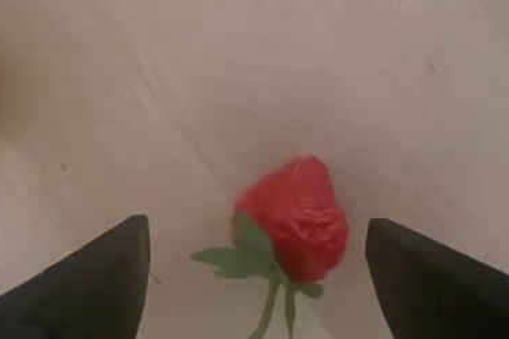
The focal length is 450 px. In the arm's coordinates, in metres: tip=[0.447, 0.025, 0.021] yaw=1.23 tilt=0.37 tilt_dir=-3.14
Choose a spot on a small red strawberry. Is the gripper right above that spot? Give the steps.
Small red strawberry: at (292, 218)
Where the gripper would land: (267, 241)
Gap right in the image ≈ 0.006 m
Gap up in the image ≈ 0.005 m
Image right, in the arm's axes = (cos(yaw), sin(yaw)) = (cos(1.23), sin(1.23)) = (0.334, 0.942)
Image up, in the arm's axes = (-sin(yaw), cos(yaw)) = (-0.942, 0.334)
Move = gap right × image right + gap up × image up = 0.006 × (0.334, 0.942) + 0.005 × (-0.942, 0.334) = (-0.003, 0.007) m
Target = tip + move = (0.447, 0.025) + (-0.003, 0.007) = (0.444, 0.032) m
Distance to move = √((-0.003)² + 0.007²) = 0.008 m
Lined up (within 0.02 m)? 0.008 < 0.02, so yes
